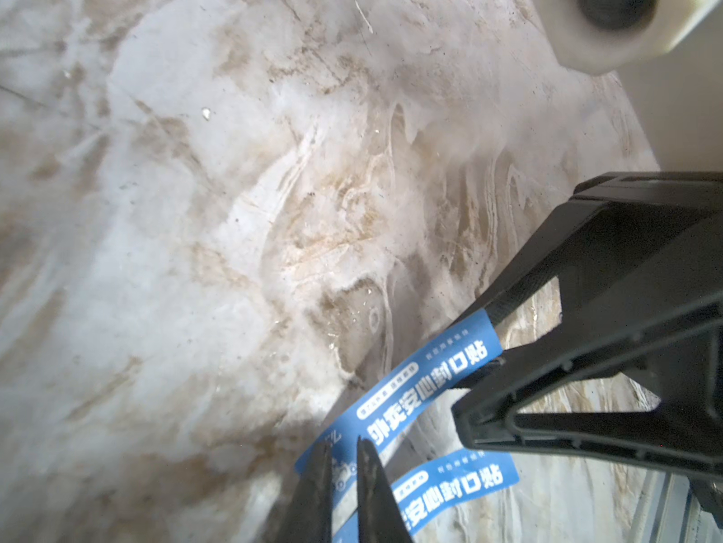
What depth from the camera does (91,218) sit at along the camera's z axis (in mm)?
77

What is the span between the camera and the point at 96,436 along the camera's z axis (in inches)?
2.64

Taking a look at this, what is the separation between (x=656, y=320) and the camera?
0.069m

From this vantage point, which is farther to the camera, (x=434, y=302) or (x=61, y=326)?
(x=434, y=302)

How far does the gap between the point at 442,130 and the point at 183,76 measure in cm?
13.0

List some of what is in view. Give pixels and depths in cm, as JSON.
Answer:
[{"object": "loose blue label", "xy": [414, 395], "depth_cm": 10.2}]

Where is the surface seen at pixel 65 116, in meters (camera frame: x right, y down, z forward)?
(-0.081, -0.040, 0.080)

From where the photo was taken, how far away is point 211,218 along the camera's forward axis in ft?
0.310

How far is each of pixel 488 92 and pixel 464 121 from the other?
0.156 ft

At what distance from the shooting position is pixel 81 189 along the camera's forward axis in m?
0.078

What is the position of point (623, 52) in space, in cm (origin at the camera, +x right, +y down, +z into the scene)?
(6.4, -5.0, 8.0)

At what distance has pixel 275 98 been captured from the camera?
0.393 feet

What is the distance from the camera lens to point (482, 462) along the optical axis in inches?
4.09

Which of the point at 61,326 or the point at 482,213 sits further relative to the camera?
the point at 482,213

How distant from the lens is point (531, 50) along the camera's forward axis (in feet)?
0.931

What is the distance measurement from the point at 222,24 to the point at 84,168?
0.244ft

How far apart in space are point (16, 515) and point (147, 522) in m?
0.025

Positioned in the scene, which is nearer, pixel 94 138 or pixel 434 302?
pixel 94 138
